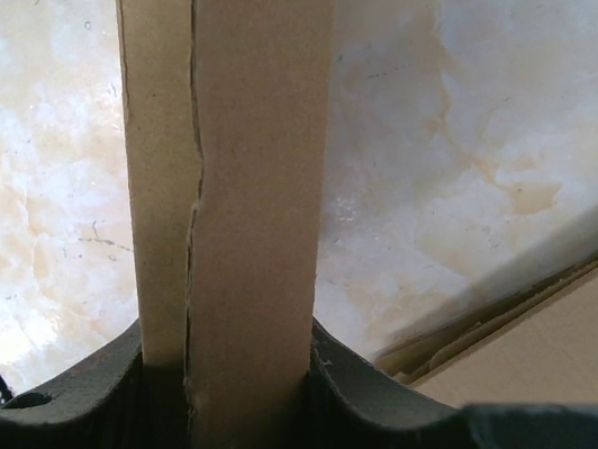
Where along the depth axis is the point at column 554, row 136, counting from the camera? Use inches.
8.3 inches
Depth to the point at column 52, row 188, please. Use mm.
214 millimeters
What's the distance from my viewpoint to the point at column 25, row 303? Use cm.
23.2 centimeters
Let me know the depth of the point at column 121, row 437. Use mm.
71 millimeters
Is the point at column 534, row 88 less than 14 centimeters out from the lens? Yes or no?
no
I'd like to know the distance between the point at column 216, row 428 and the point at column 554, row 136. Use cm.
18.7 centimeters
